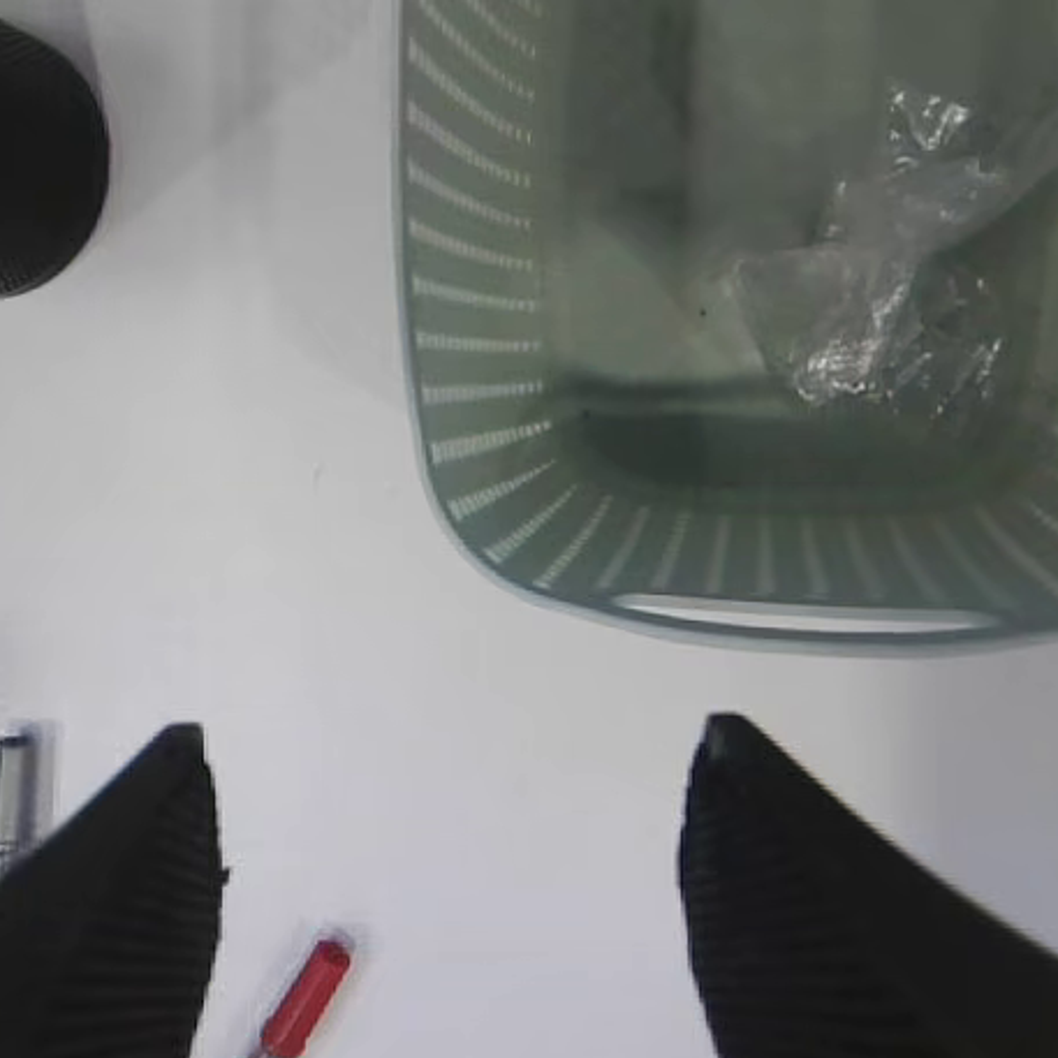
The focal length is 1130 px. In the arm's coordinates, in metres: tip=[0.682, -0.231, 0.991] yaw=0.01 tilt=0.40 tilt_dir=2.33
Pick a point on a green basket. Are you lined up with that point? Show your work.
Green basket: pixel (698, 503)
Going straight down, the gripper lands at: (593, 554)
Error right in the picture: about 0.019 m
Error up in the picture: about 0.003 m
Picture right, in the arm's axes = (cos(yaw), sin(yaw)) = (cos(0.01), sin(0.01)) = (1.000, 0.010)
Picture up, in the arm's axes = (-sin(yaw), cos(yaw)) = (-0.010, 1.000)
Move = error right * picture right + error up * picture up = 0.019 * (1.000, 0.010) + 0.003 * (-0.010, 1.000) = (0.019, 0.003) m
Goal = tip + move = (0.682, -0.231) + (0.019, 0.003) = (0.701, -0.228) m
Length of the move = sqrt(0.019^2 + 0.003^2) = 0.019 m
Lined up (within 0.02 m)? 0.019 < 0.02, so yes
